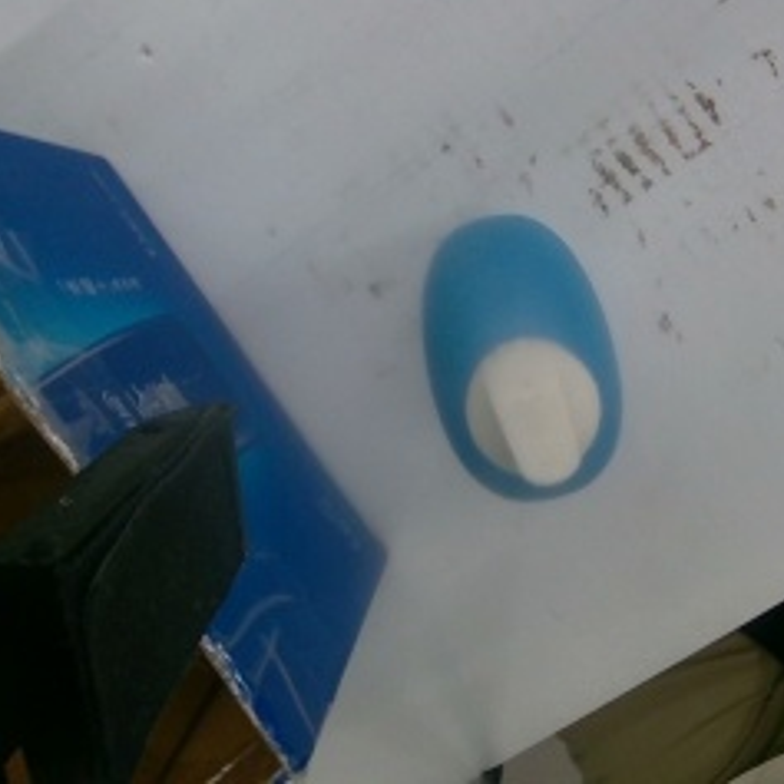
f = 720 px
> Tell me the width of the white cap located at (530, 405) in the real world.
About 3.4 centimeters.
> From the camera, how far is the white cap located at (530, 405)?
I'd say 16.8 centimeters.
